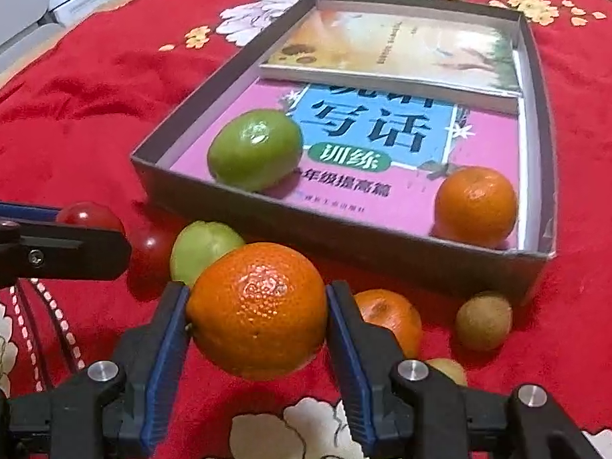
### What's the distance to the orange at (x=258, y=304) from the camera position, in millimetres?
103 millimetres

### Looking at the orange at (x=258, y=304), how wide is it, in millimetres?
39 millimetres

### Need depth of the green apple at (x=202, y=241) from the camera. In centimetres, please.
18.9 centimetres

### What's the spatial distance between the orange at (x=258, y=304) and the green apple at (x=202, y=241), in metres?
0.090 metres

